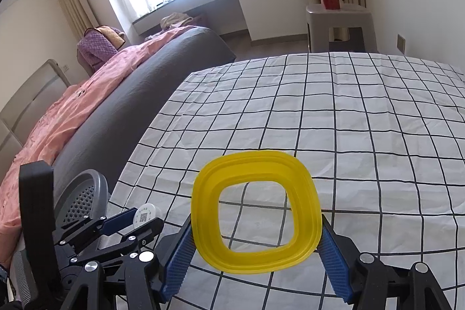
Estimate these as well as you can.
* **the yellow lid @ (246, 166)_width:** 0.07 m
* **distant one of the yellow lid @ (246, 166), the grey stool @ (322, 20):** the grey stool
